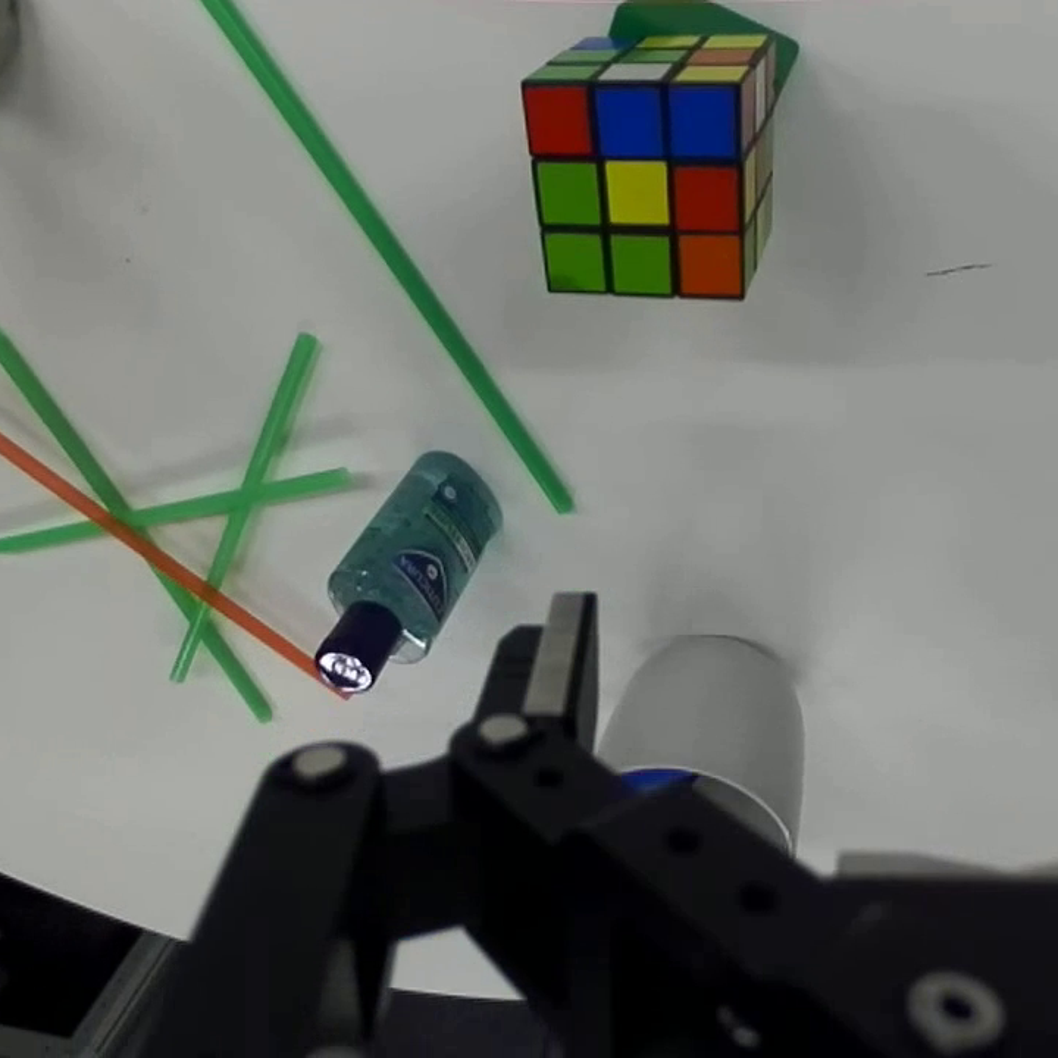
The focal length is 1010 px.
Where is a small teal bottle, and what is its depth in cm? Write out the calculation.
Location: (415, 551)
Opposite edges: (332, 691), (469, 463)
Size in pixels = sqrt((469 - 332)**2 + (691 - 463)**2) = 266 px
Real size ~ 11.5 cm
Depth = focal length * real size / size in pixels = 1010 * 11.5 / 266 = 43.7 cm
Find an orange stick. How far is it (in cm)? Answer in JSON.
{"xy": [94, 509], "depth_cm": 49.1}
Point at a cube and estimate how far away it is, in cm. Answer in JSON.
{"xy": [648, 182], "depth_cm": 24.5}
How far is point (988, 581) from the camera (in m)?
0.42
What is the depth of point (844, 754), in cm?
49.9
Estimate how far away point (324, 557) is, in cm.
49.8
